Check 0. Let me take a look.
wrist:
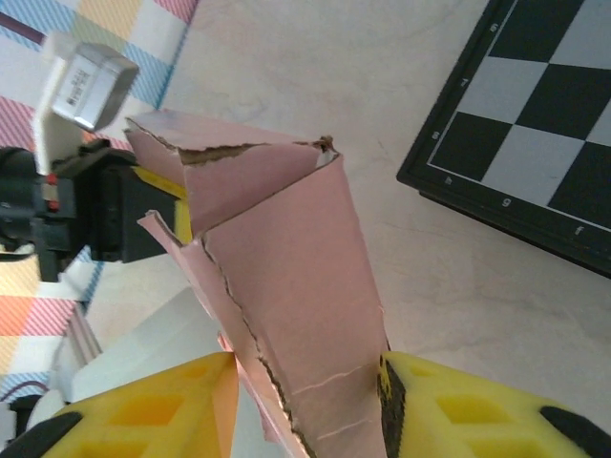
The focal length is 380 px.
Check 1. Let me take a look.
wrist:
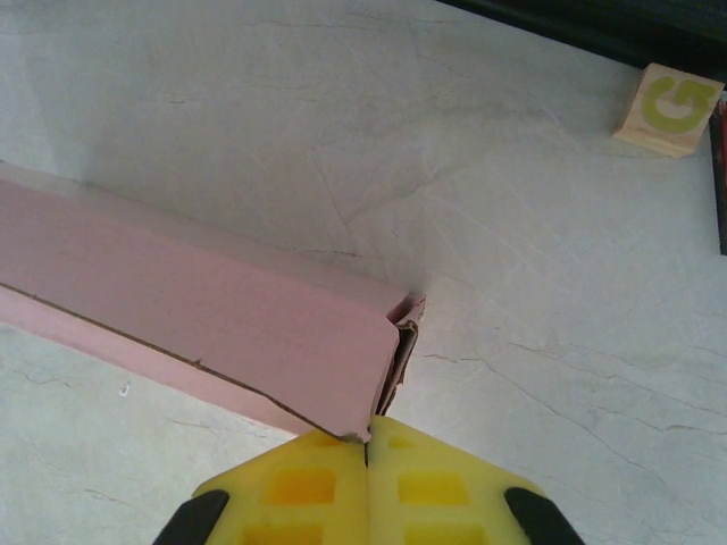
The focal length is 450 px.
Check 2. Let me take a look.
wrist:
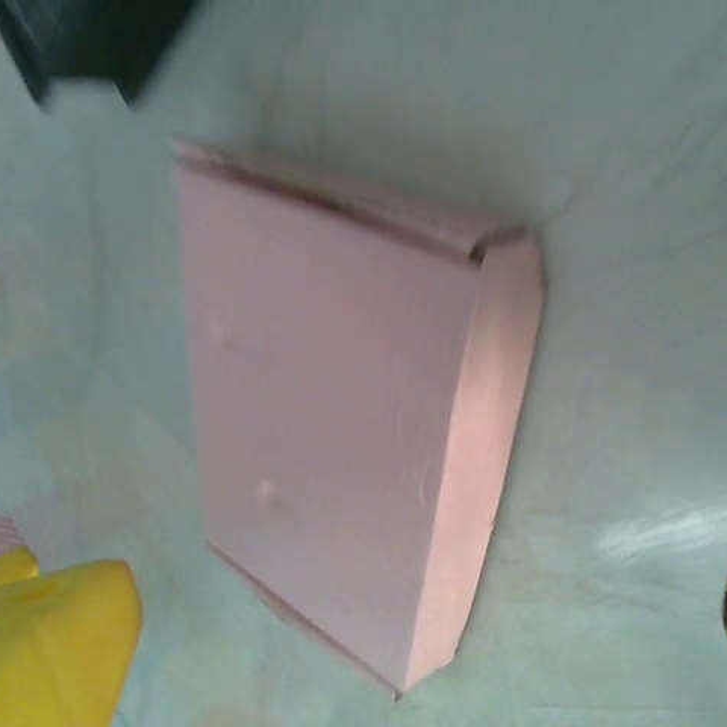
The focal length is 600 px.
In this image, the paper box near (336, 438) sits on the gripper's left.
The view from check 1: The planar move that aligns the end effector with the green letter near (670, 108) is 12.8 centimeters right and 5.3 centimeters up.
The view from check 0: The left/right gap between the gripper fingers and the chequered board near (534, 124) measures 13.6 centimeters right.
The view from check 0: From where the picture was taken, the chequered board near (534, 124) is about 22.1 centimeters away.
